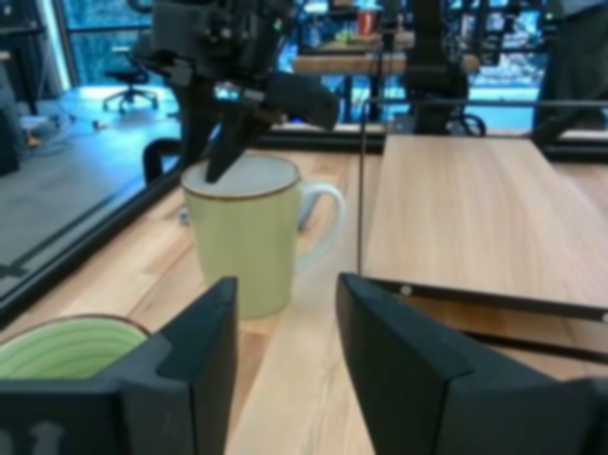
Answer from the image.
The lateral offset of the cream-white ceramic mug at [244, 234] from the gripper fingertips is 1 centimetre left.
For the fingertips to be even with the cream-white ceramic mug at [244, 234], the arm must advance 20 centimetres.
